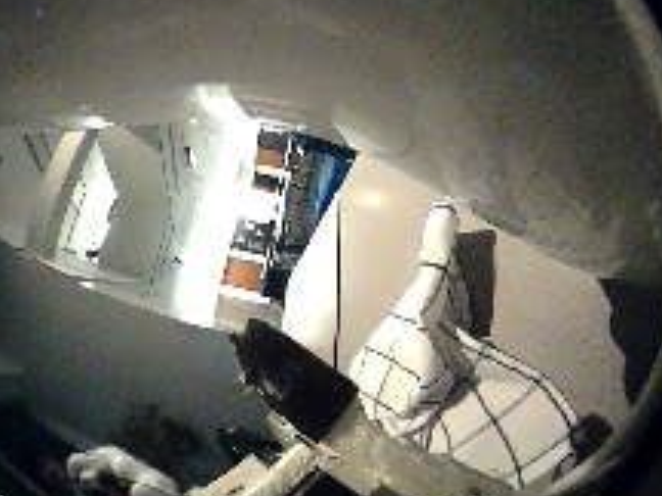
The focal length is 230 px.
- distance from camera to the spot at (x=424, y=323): 0.18m.
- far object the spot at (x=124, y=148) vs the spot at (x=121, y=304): The spot at (x=124, y=148).
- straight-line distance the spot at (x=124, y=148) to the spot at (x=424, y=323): 4.88m.
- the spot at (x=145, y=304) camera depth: 2.04m.
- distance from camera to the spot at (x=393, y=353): 0.27m.
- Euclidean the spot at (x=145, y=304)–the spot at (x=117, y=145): 3.11m.
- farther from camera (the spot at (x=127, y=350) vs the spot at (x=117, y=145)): The spot at (x=117, y=145).
